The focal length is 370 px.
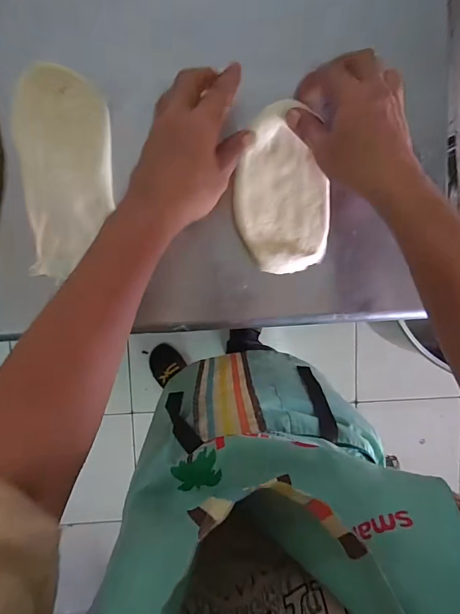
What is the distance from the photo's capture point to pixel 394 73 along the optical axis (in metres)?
0.337

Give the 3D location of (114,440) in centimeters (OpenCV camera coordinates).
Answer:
(-34.3, 39.8, 111.1)

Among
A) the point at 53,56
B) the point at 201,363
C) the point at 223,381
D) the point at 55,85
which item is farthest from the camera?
the point at 201,363

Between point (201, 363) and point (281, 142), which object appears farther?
point (201, 363)

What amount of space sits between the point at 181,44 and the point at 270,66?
0.128 metres

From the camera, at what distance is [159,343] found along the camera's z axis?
4.400ft

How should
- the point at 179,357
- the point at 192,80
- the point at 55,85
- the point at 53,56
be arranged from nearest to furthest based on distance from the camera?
the point at 192,80, the point at 55,85, the point at 53,56, the point at 179,357

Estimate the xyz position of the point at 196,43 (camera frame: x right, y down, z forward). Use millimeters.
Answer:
(-46, -370, 523)

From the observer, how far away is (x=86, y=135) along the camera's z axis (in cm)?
35.8

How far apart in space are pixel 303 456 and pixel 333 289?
1.087 ft

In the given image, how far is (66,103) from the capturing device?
13.83 inches

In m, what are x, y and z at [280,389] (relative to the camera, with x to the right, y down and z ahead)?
(0.077, 0.125, 0.567)

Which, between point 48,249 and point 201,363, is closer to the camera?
point 48,249

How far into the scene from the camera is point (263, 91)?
56.0 centimetres

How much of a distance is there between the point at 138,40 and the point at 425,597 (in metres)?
0.628

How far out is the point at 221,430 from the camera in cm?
46.1

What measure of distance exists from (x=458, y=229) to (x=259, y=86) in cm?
41.1

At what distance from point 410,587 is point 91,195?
0.380m

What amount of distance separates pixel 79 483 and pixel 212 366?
605 millimetres

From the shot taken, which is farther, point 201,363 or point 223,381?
point 201,363

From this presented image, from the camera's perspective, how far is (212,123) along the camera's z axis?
0.978 ft

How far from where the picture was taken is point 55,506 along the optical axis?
0.246m

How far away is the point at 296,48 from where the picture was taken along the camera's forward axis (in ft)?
1.723
